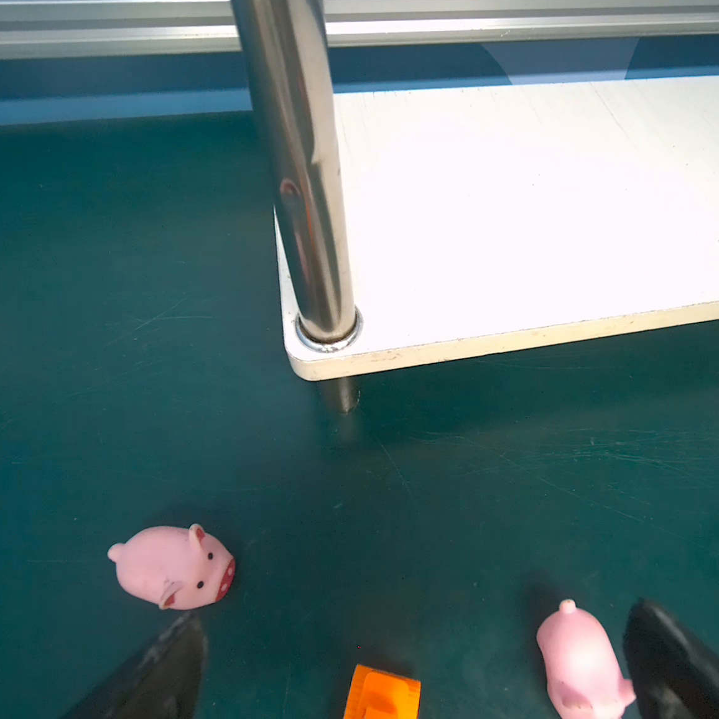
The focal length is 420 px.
what in-plane offset gets the end effector aligned with the orange toy car in the wrist cam view
Move 1.1 cm to the left and 8.9 cm down to align with the orange toy car.
What is the distance between the camera and the orange toy car?
Looks like 16.7 cm.
